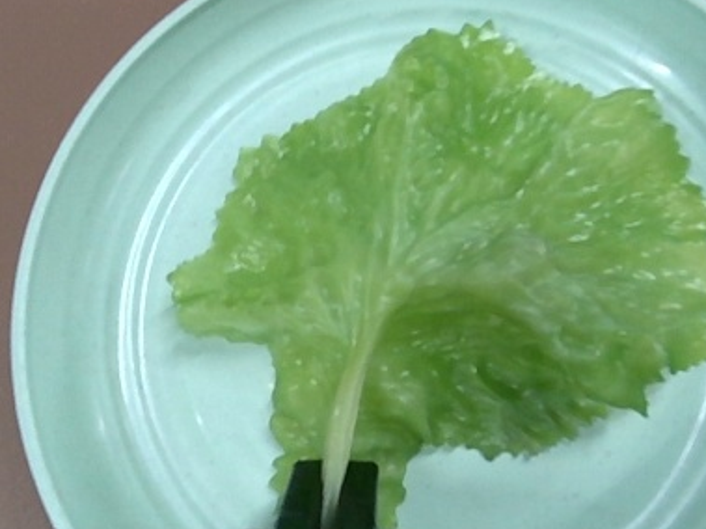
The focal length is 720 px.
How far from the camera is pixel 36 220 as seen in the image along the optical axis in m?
0.171

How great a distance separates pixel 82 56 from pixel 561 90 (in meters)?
0.142

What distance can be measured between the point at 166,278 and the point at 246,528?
0.063 m

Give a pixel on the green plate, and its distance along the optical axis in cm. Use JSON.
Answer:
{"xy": [112, 347], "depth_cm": 17.7}

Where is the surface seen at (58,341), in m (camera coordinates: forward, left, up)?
(0.169, 0.068, -0.018)

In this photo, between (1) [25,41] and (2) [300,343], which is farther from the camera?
(1) [25,41]

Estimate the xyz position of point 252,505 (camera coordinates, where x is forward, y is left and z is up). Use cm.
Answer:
(16.7, 2.3, -5.6)

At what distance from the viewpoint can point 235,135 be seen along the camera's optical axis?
0.651 ft

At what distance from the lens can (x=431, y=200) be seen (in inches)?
6.68

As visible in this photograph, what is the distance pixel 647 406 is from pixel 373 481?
0.206ft

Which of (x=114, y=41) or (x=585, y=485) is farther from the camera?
(x=114, y=41)

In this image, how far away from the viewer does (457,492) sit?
0.546ft

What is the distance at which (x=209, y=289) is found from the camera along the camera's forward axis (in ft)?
0.576

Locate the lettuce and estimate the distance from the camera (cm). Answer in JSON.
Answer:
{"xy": [477, 254], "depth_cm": 16.3}

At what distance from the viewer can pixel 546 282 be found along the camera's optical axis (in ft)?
0.522

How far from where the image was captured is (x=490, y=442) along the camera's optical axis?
0.165 m

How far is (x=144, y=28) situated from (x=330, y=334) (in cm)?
12.0

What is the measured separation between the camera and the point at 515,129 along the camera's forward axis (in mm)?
174
